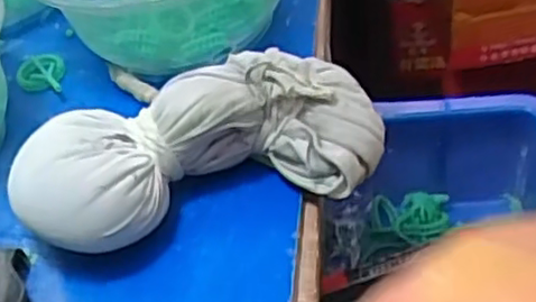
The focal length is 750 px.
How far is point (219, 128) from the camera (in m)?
0.262
